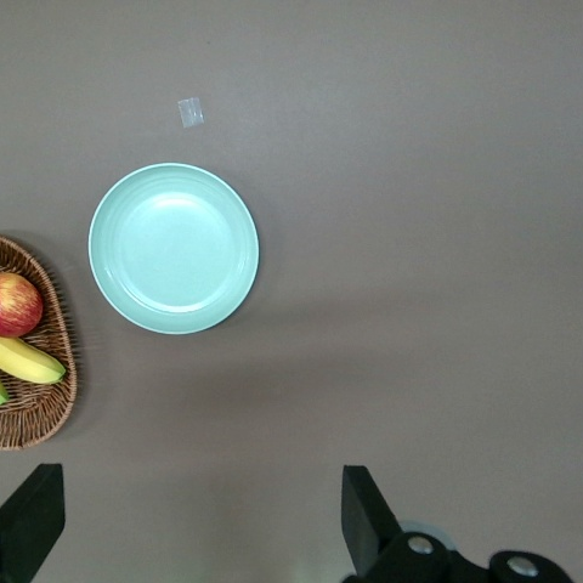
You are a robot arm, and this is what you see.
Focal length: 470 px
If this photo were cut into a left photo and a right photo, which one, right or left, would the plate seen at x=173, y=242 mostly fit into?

left

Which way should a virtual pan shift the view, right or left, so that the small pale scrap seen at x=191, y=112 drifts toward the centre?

left

